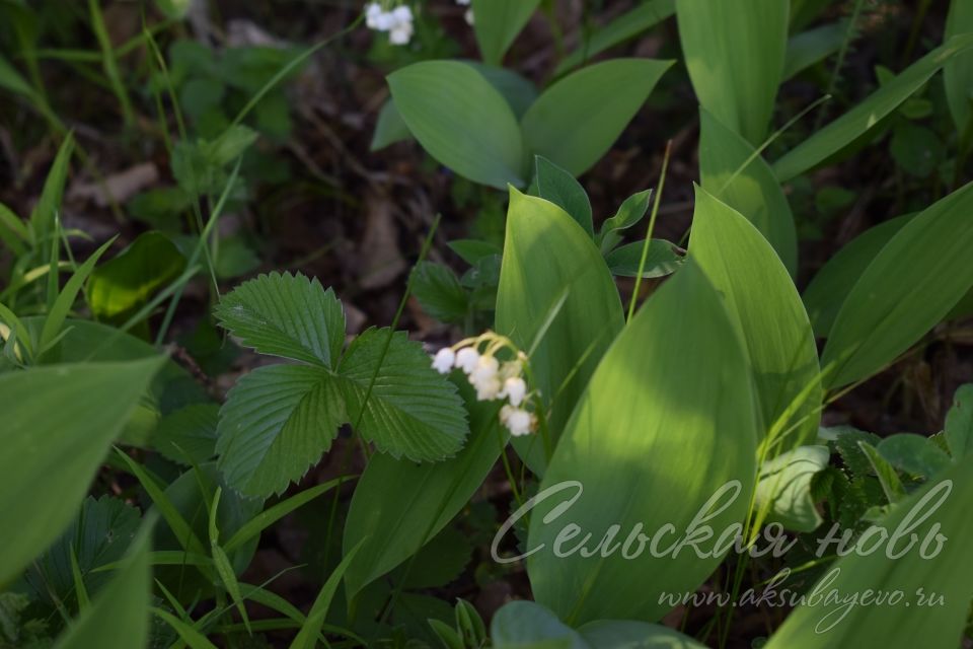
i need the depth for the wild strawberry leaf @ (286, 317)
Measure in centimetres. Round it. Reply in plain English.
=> 58 cm.
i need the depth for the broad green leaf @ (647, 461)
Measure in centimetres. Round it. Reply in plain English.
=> 50 cm.
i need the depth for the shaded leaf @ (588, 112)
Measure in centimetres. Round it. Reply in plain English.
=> 70 cm.
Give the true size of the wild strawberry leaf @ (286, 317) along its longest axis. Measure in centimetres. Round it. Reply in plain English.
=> 6 cm end to end.
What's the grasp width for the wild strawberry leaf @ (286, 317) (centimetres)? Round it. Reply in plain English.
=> It's about 4 cm across.
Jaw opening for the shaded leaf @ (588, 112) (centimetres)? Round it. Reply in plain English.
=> Roughly 4 cm.
